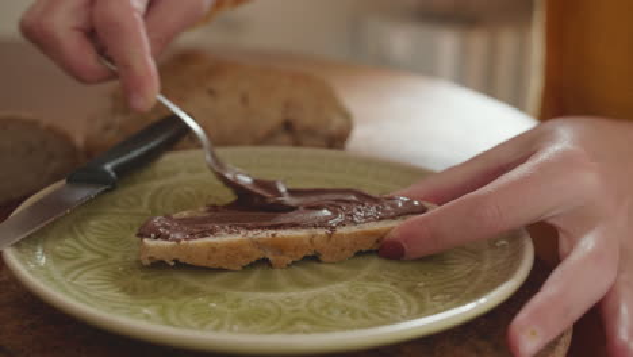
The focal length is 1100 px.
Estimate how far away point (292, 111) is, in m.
0.678
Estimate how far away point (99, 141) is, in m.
0.648
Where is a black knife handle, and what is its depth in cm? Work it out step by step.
Location: (131, 153)
Endpoints: (68, 181), (184, 123)
Size in pixels = √((184 - 68)² + (181 - 123)²) = 130 px
Real size ≈ 6.5 cm
Depth = focal length · real size / size in pixels = 1100 · 6.5 / 130 = 55.0 cm
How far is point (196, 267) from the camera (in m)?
0.467
